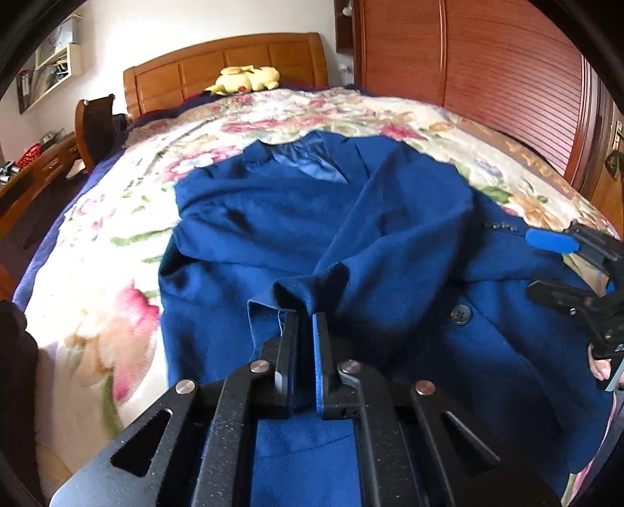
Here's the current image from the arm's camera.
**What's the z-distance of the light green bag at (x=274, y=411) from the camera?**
Not found.

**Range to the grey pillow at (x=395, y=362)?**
No grey pillow in this image.

